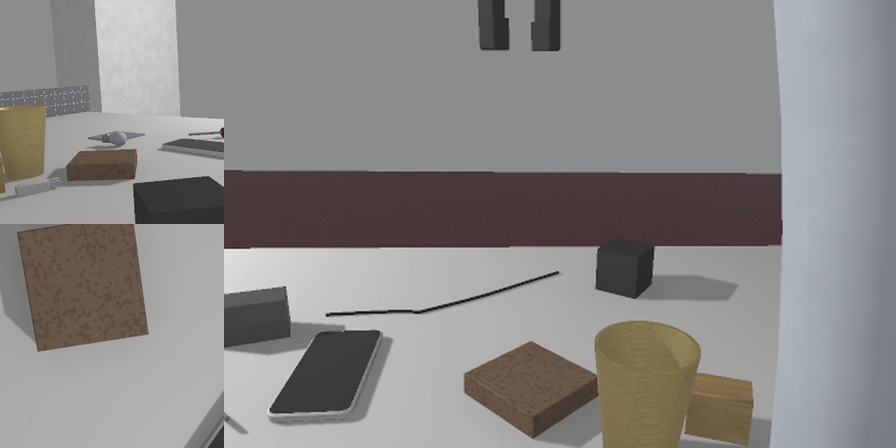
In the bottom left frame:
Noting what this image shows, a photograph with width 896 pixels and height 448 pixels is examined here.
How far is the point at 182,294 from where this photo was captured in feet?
1.282

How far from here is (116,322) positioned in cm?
36.8

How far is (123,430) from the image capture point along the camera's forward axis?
1.330 ft

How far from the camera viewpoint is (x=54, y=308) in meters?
0.362

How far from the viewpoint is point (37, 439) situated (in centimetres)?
40.0

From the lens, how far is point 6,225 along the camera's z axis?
1.212 ft

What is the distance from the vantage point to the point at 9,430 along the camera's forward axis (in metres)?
0.397

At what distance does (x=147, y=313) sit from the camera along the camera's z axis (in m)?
0.391
